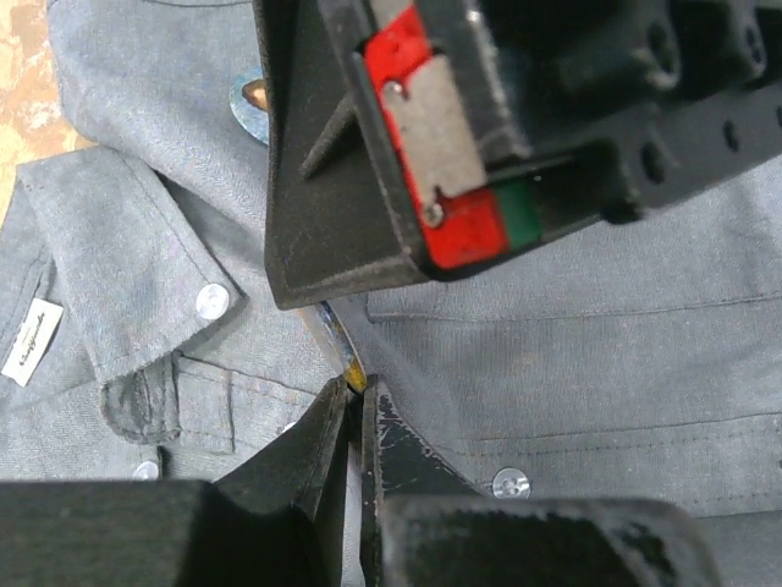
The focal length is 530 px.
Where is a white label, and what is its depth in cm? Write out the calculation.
Position in the image: (47, 312)
Edge pixels: (14, 380), (49, 303)
Span in the image = √((49 − 14)² + (380 − 303)²) = 85 px
True span ≈ 3.2 cm
Depth = focal length × true span / span in the image = 530 × 3.2 / 85 = 20.0 cm
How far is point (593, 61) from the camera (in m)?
0.04
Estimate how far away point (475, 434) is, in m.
0.17
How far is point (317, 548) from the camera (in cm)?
6.4
